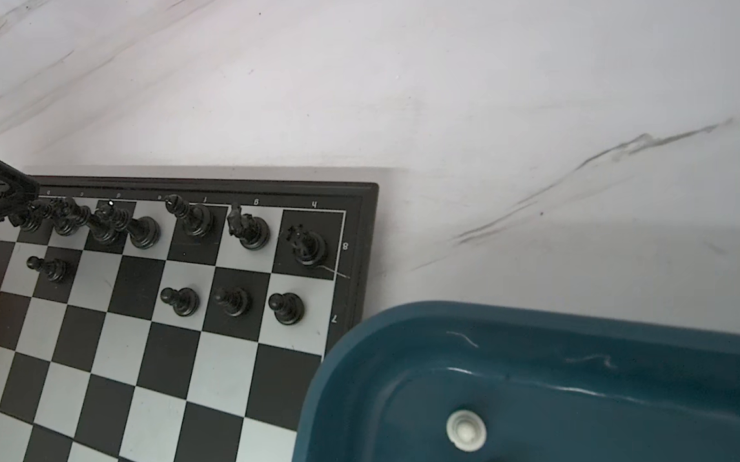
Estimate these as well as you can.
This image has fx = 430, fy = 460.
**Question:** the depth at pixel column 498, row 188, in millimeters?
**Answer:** 246

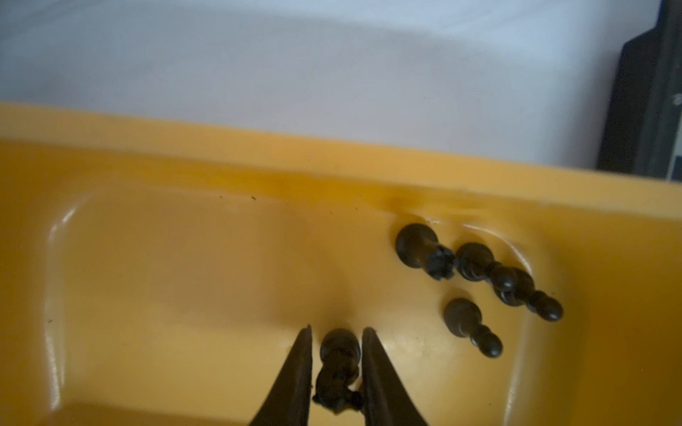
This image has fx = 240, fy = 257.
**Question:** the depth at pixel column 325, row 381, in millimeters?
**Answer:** 85

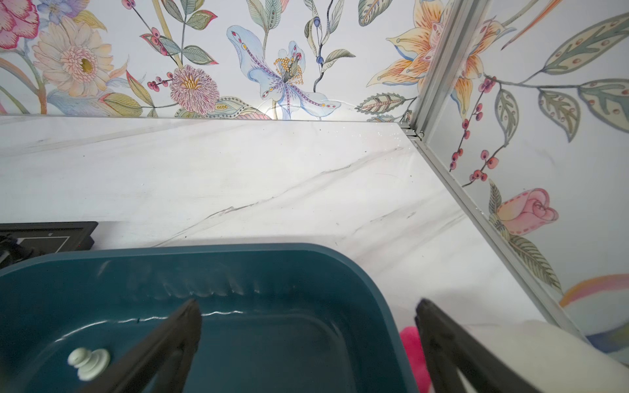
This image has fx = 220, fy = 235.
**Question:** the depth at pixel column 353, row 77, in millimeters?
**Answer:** 438

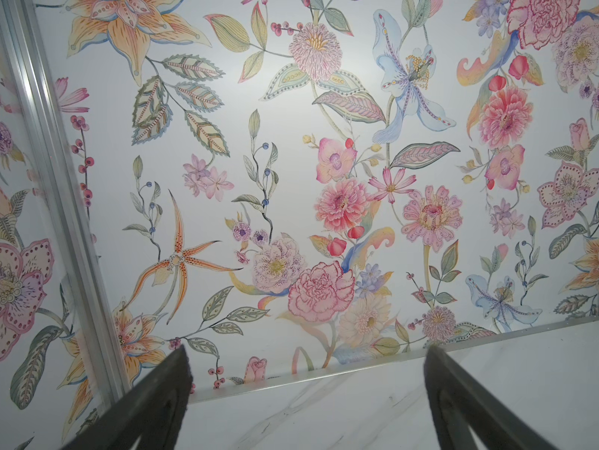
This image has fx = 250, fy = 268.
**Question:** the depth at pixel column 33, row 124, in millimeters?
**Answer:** 415

